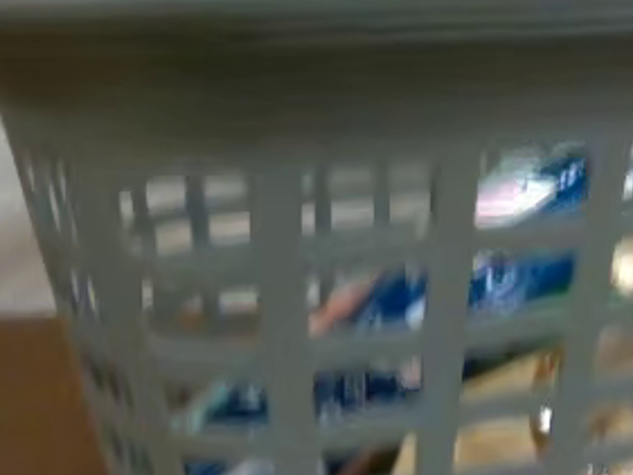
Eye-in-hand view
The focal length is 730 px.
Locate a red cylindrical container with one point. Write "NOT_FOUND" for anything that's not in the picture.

NOT_FOUND

